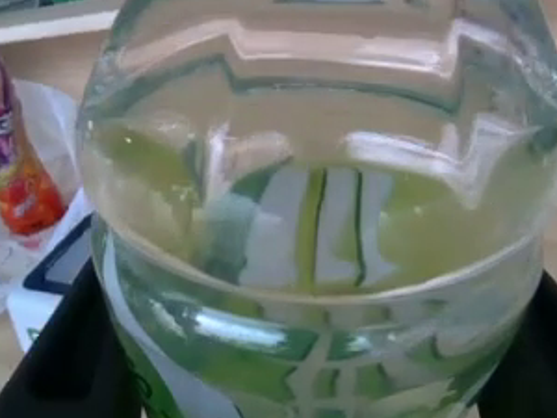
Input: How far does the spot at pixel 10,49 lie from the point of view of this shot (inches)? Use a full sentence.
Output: The spot at pixel 10,49 lies at roughly 38.0 in from the camera.
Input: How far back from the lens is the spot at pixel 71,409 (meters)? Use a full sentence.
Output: The spot at pixel 71,409 sits 0.077 m from the camera.
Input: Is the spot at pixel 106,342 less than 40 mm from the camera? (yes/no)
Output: no
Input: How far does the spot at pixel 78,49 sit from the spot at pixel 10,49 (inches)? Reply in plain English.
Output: Straight-line distance, the spot at pixel 10,49 to the spot at pixel 78,49: 6.0 in.
